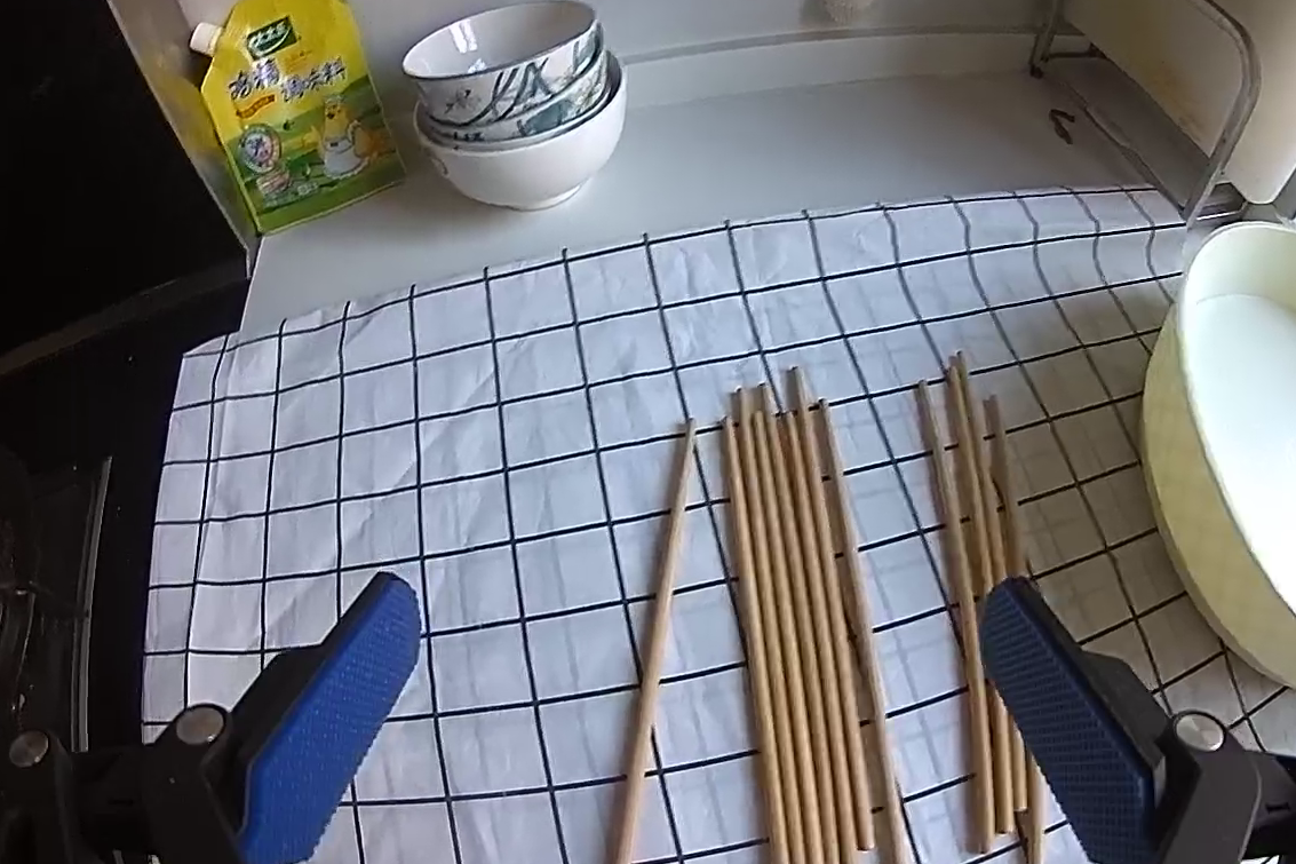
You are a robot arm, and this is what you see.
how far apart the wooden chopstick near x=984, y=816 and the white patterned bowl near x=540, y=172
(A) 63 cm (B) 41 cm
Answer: B
